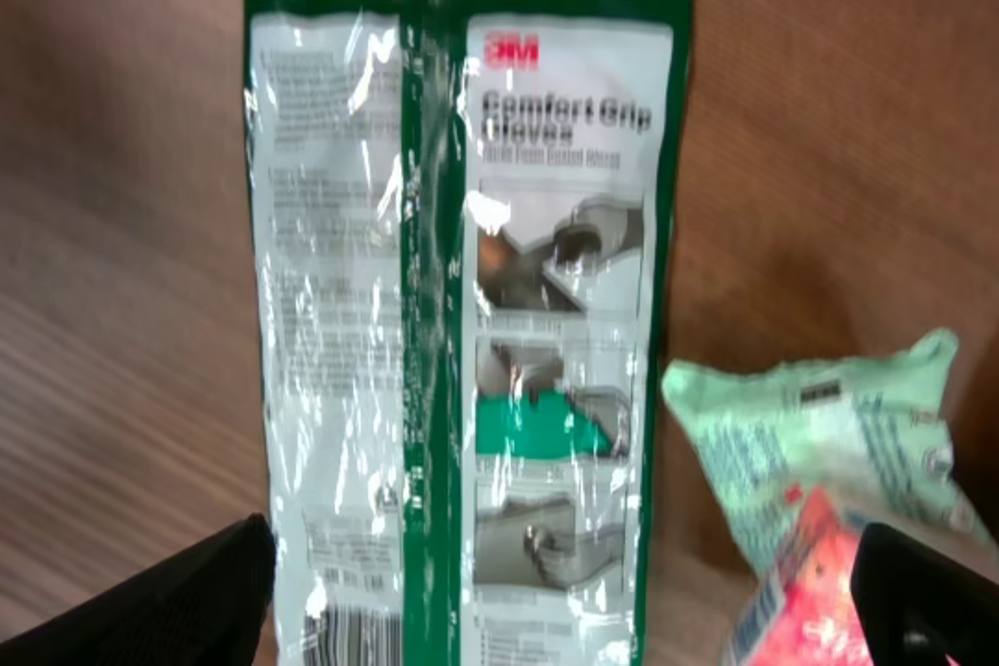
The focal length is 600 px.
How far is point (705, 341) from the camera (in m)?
0.199
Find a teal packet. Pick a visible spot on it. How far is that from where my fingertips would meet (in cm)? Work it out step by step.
Where the fingertips would meet: pixel (562, 552), depth ≈ 9.5 cm
Teal packet: pixel (826, 424), depth ≈ 16.0 cm
Forward = object depth - fingertip depth = 16.0 - 9.5 = 6.5 cm
Right of the fingertips ≈ 7.0 cm
Down from the fingertips ≈ -1.0 cm
Straight-line distance = √(forward² + right² + down²) = √(6.5² + 7.0² + (-1.0)²) = 9.6 cm
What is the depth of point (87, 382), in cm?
21.9
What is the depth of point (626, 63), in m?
0.177
